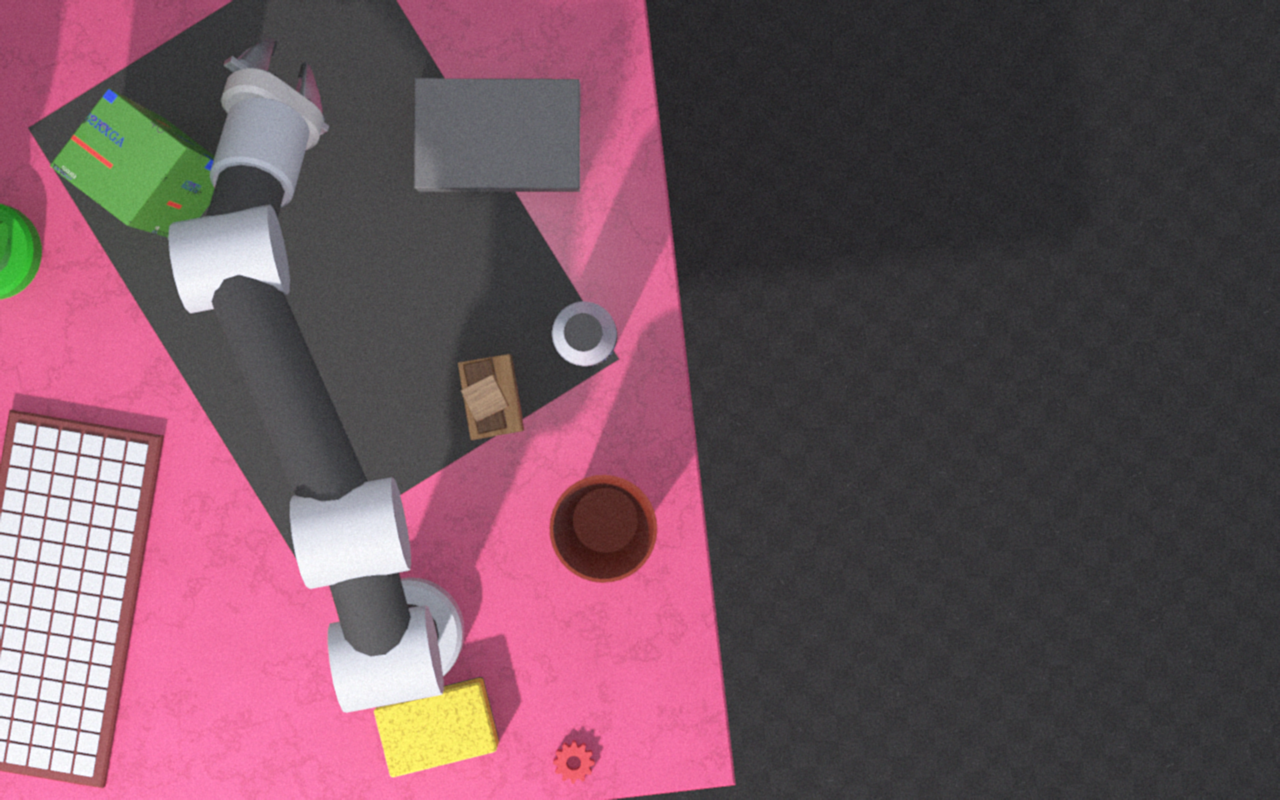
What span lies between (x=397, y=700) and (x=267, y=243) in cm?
35.6

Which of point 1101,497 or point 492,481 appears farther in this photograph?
point 1101,497

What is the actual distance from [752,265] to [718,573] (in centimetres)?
34.9

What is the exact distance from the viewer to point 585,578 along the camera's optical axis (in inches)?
69.01

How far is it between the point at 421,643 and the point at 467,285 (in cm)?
35.2

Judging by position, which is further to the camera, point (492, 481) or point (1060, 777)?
point (1060, 777)

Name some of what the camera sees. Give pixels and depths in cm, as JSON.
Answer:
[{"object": "cube", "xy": [485, 398], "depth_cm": 177.4}, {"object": "bottle", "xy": [585, 334], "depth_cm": 170.4}]

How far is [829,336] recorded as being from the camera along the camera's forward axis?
248.1 centimetres

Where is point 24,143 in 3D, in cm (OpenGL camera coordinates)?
(-51.9, 21.6, -185.7)

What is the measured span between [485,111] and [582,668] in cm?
47.4

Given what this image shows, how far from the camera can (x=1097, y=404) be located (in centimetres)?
248.2

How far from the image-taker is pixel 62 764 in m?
1.846

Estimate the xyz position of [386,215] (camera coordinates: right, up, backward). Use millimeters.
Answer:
(-214, 156, -1857)

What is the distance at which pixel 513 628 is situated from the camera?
1862 mm

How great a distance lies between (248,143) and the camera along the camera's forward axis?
66.20 inches

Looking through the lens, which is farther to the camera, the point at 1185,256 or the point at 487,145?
the point at 1185,256

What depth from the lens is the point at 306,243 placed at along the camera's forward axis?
1858 millimetres

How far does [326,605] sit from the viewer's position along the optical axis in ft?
6.107
